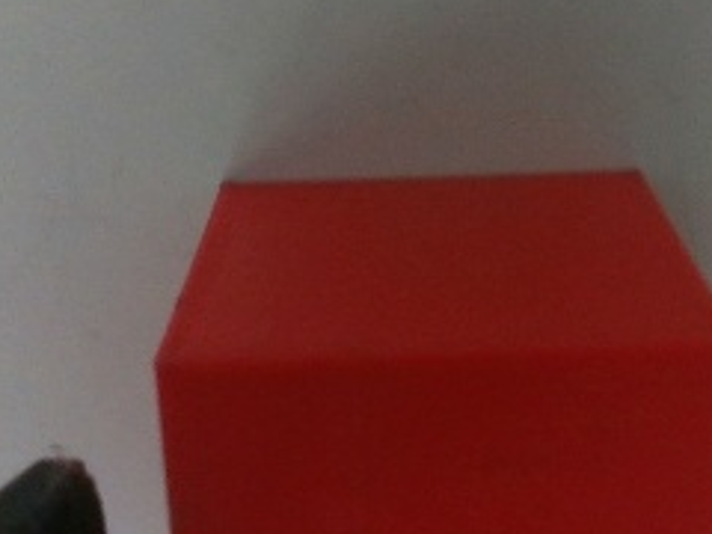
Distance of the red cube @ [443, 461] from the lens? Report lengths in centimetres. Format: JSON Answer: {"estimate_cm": 11.7}
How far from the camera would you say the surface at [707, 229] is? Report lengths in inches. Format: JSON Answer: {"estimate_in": 6.4}
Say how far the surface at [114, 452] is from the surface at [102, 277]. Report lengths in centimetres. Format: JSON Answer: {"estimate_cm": 2.4}
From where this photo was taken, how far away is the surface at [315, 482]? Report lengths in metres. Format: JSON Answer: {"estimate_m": 0.118}
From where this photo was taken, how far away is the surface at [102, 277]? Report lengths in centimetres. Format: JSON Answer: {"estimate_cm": 16.7}
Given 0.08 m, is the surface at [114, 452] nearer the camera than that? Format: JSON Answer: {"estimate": false}
